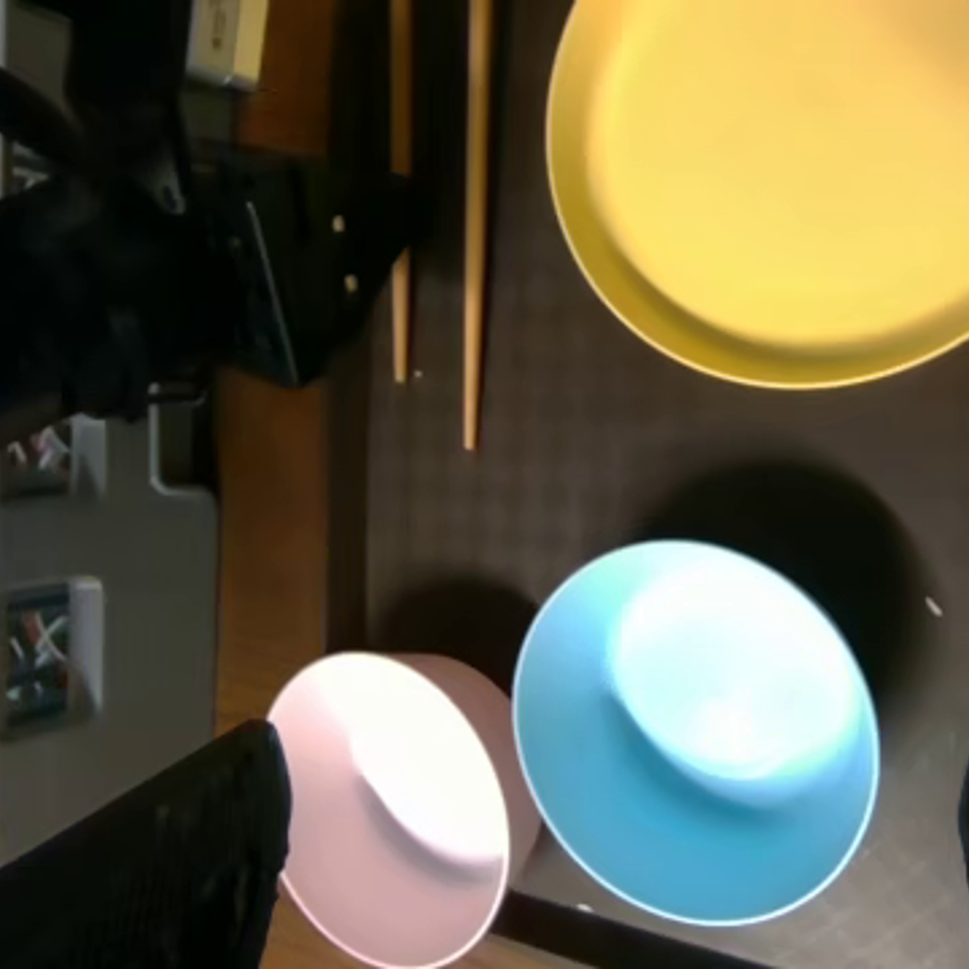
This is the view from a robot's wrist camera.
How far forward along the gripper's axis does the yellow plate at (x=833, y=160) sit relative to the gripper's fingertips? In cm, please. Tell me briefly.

Looks like 23.3 cm.

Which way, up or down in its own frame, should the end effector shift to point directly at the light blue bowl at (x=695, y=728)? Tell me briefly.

You'd move down.

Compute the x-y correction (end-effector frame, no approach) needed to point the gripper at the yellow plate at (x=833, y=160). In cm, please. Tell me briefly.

The offset is 7.0 cm right and 4.8 cm up.

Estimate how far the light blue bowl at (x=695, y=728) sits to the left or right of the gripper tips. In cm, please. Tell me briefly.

Estimate: 2.8 cm right.

